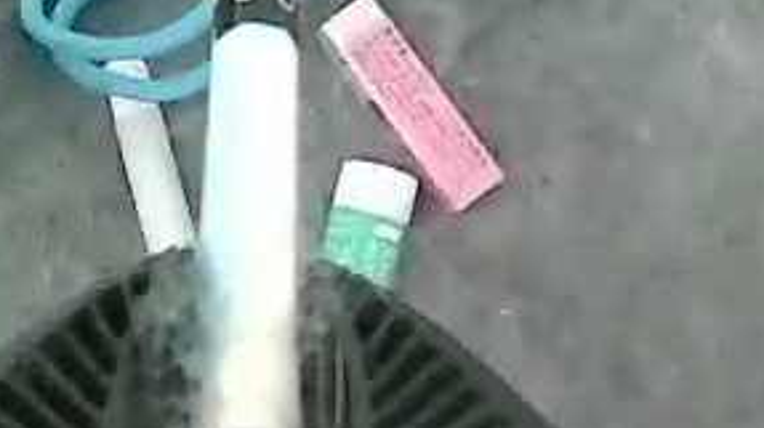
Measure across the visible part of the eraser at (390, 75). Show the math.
Actual size ≈ 6.0 cm
Edge pixels: (341, 11), (482, 195)
Size in pixels = √((482 − 341)² + (195 − 11)²) = 232 px
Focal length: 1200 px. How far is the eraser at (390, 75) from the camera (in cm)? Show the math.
Depth = focal length × actual size ÷ size in pixels = 1200 × 6.0 ÷ 232 = 31.0 cm
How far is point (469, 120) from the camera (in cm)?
32.0
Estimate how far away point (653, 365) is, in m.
0.316
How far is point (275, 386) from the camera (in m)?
0.123
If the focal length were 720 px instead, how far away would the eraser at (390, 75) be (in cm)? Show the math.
Depth = focal length × actual size ÷ size in pixels = 720 × 6.0 ÷ 232 = 18.6 cm
